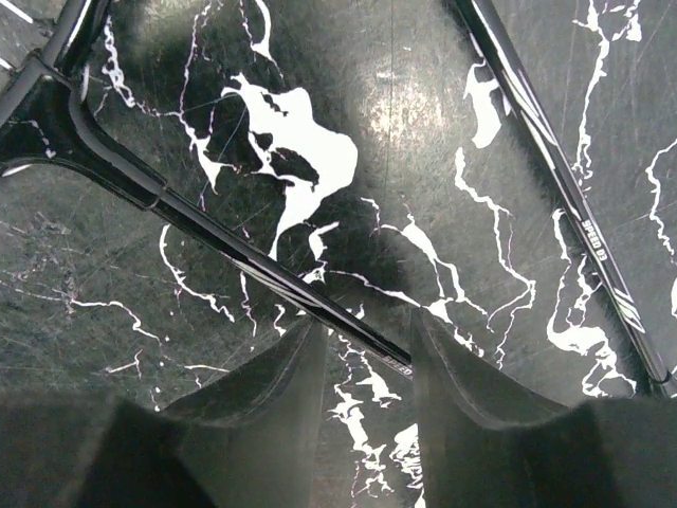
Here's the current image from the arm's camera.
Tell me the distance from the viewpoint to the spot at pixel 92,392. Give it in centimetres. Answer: 16.3 cm from the camera.
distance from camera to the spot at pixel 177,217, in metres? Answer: The spot at pixel 177,217 sits about 0.127 m away.
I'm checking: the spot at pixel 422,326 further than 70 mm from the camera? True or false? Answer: True
